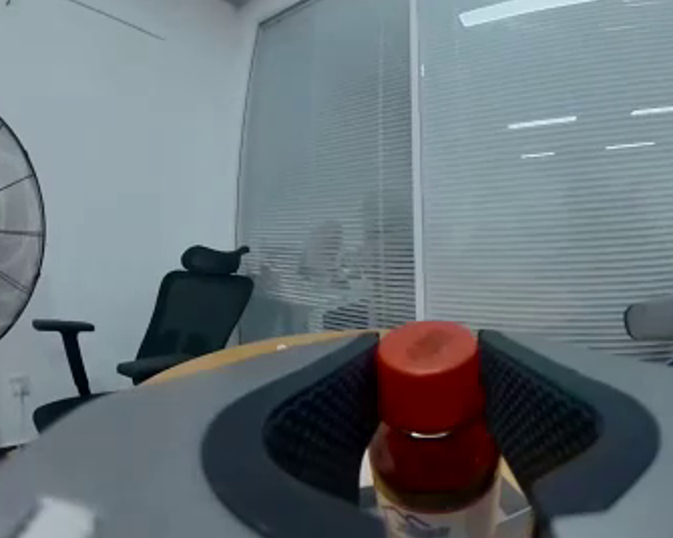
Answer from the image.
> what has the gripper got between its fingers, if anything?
it's got a small bottle with a red cap between its fingers.
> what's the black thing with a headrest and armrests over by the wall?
an office chair
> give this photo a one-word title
office
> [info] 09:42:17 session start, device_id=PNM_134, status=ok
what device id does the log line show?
the device id is PNM_134.
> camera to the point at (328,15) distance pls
About 122.0 cm
